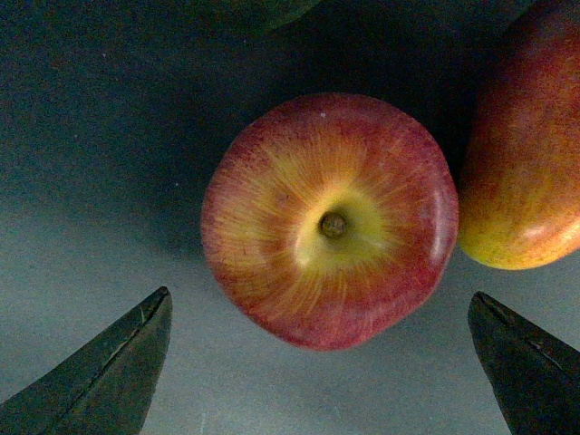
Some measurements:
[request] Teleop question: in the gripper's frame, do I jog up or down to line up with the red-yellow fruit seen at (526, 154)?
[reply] In the tool frame, pointing straight at the red-yellow fruit seen at (526, 154) requires the gripper to move up.
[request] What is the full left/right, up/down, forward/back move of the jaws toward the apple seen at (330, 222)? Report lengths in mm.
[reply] The end effector reaches the apple seen at (330, 222) with its fingertips after moving 3 mm to the right, 22 mm up and 7 mm forward.
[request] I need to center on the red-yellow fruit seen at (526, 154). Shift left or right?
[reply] The red-yellow fruit seen at (526, 154) lies to the gripper's right.
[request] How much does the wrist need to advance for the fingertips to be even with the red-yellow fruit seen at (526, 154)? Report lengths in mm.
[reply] The approach depth from the fingertips to the red-yellow fruit seen at (526, 154) is about 43 mm.
